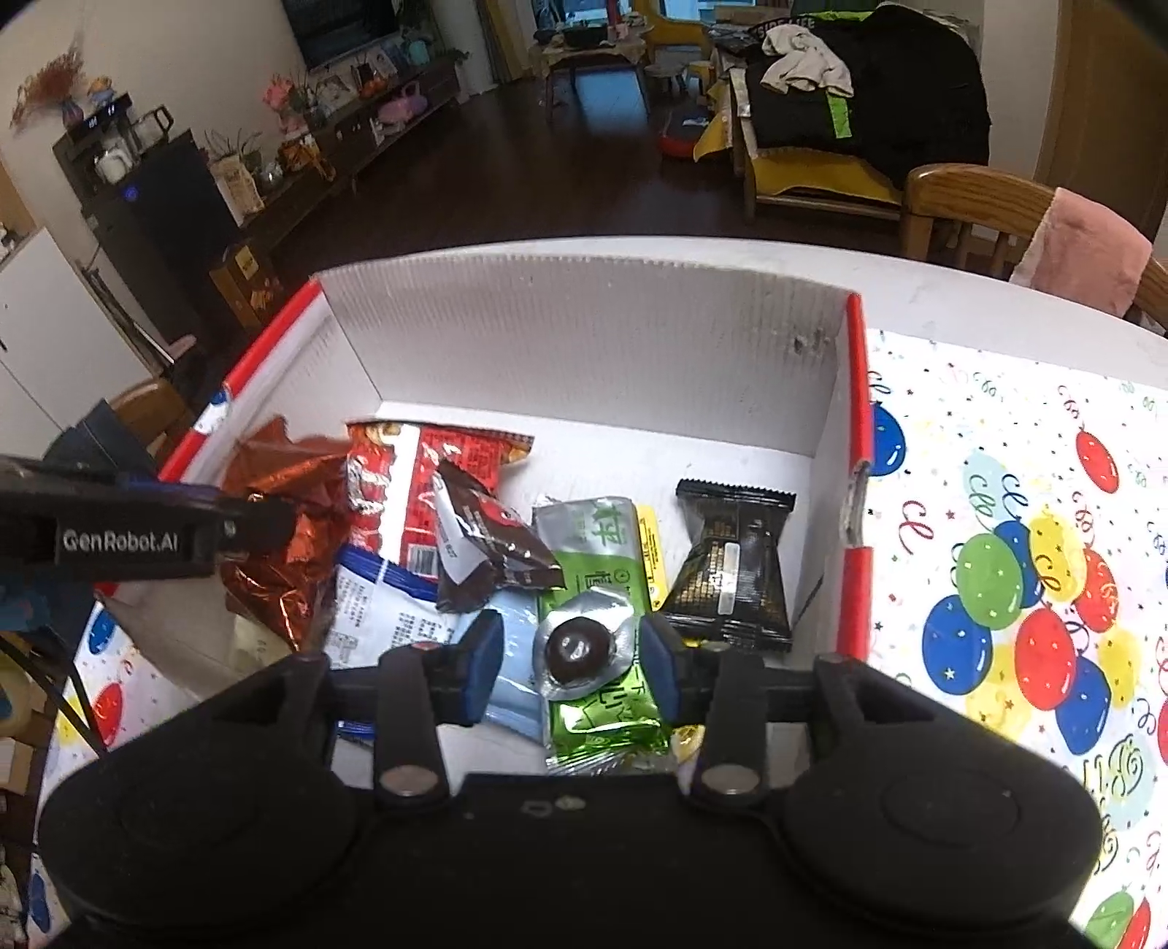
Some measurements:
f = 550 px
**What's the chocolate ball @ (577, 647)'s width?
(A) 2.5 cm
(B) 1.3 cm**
(A) 2.5 cm

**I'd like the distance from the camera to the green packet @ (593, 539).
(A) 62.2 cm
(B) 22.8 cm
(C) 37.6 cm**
(B) 22.8 cm

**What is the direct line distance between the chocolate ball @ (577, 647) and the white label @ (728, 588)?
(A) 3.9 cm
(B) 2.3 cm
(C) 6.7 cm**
(C) 6.7 cm

